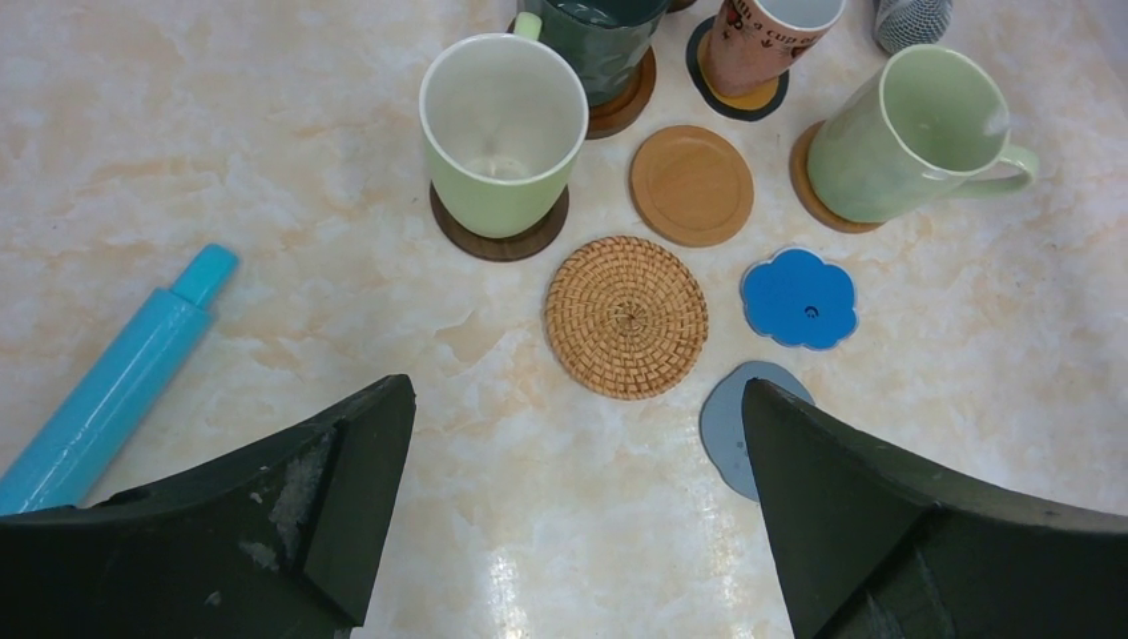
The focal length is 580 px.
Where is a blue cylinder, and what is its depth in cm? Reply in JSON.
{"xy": [48, 479], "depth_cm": 27.5}
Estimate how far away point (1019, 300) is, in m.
0.436
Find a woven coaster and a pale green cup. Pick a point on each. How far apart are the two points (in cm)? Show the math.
Woven coaster: pixel (624, 305), depth ≈ 37.4 cm
Pale green cup: pixel (503, 100), depth ≈ 32.1 cm
Gap in the image plane ≈ 13.5 cm
Depth gap = 37.4 - 32.1 = 5.3 cm
Distance = √(gap in the image plane² + depth gap²) = √(13.5² + 5.3²) = 14.5 cm
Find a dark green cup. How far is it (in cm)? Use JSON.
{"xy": [597, 32], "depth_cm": 31.3}
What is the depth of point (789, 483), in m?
0.116
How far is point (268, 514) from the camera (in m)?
0.082
